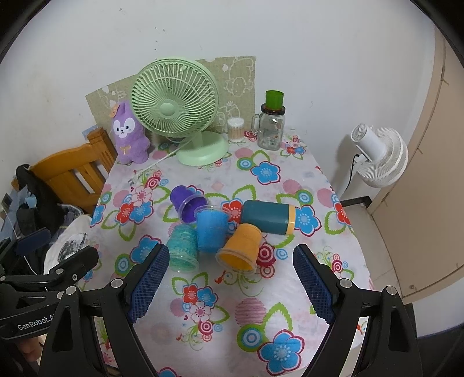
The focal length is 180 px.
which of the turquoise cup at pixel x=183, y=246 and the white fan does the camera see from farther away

It would be the white fan.

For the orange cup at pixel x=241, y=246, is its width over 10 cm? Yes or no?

no

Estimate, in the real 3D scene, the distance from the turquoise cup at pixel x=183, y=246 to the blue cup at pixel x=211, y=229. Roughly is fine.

Around 6 cm.

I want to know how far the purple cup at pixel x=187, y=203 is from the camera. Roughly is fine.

It's roughly 37 cm from the lens.

